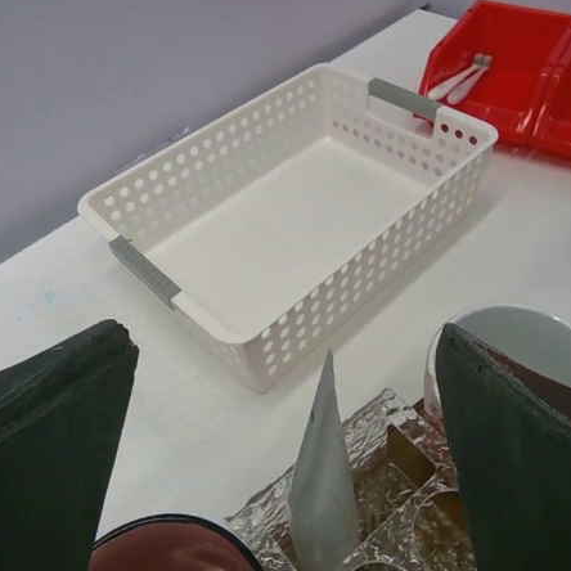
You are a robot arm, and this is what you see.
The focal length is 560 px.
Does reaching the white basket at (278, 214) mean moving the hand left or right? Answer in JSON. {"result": "left"}
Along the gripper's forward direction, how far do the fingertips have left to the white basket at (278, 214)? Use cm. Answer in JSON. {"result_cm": 29.6}
